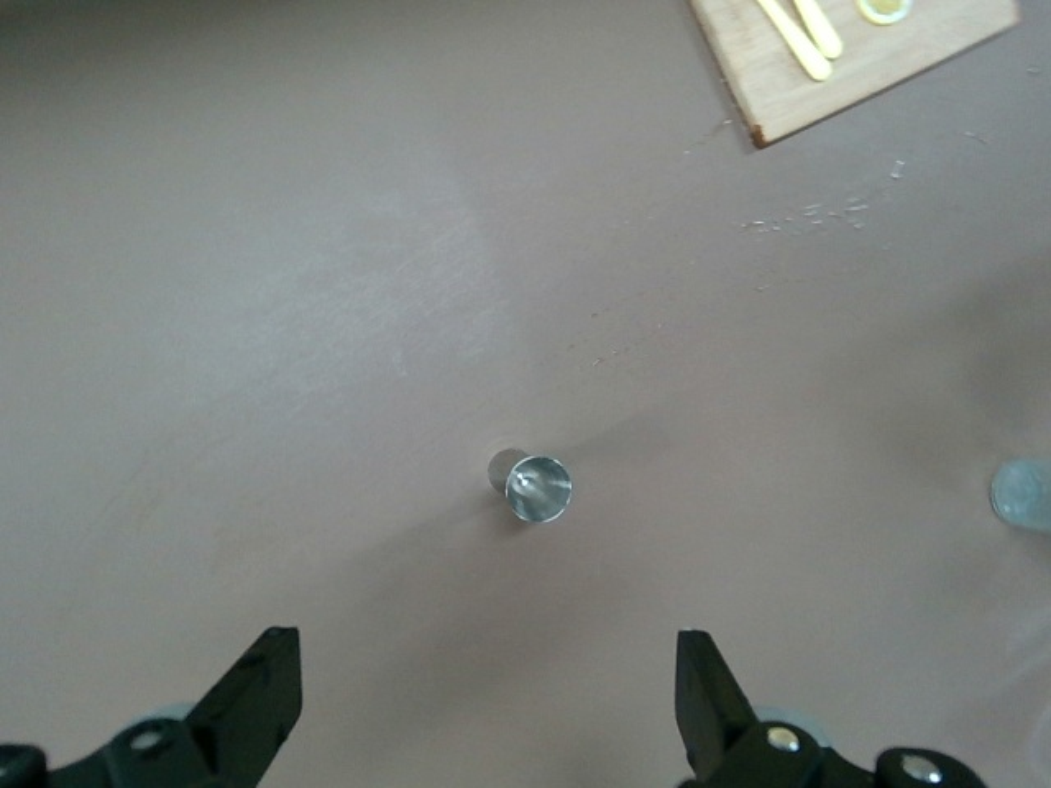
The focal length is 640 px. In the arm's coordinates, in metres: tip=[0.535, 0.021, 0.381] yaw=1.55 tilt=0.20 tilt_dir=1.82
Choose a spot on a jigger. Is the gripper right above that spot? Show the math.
Jigger: pixel (537, 485)
Spot straight below the gripper: (434, 458)
Offset right in the picture ≈ 0.069 m
Offset up in the picture ≈ -0.009 m
Picture right, in the arm's axes = (cos(yaw), sin(yaw)) = (cos(1.55), sin(1.55)) = (0.021, 1.000)
Picture up, in the arm's axes = (-sin(yaw), cos(yaw)) = (-1.000, 0.021)
Move = offset right · picture right + offset up · picture up = 0.069 · (0.021, 1.000) + (-0.009) · (-1.000, 0.021) = (0.010, 0.069) m
Goal = tip + move = (0.535, 0.021) + (0.010, 0.069) = (0.545, 0.090) m
Length of the move = √(0.010² + 0.069²) = 0.070 m
Lined up (within 0.02 m)? 0.070 ≥ 0.02, so no
